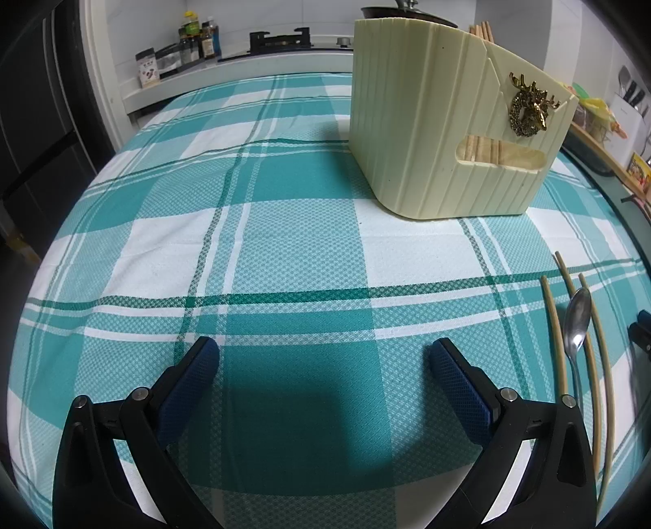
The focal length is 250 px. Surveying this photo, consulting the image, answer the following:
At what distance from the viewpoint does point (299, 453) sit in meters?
0.082

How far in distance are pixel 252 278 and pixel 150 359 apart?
73 millimetres

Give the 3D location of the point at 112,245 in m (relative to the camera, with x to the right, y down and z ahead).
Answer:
(-0.170, -0.020, 0.148)

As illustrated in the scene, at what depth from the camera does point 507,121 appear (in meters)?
0.095

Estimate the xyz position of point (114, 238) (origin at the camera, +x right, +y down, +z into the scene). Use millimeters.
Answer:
(-172, -26, 152)

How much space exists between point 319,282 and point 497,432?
4.17 inches

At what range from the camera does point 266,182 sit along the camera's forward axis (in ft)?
0.597

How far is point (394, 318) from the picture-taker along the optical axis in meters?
0.118

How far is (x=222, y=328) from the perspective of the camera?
0.375 ft

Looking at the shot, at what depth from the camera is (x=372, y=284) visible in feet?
0.427

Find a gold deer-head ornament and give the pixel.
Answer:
(529, 107)

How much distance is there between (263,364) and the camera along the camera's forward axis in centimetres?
10.5

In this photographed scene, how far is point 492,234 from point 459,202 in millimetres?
38

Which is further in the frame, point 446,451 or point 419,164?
point 419,164

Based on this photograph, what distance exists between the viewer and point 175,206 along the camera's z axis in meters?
0.170

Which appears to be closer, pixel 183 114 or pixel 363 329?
pixel 363 329

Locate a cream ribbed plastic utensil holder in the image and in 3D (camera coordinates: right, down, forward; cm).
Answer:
(423, 122), at (5.1, -7.5, 10.5)

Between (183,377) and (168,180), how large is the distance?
195 mm

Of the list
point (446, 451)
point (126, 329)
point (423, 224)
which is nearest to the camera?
point (446, 451)
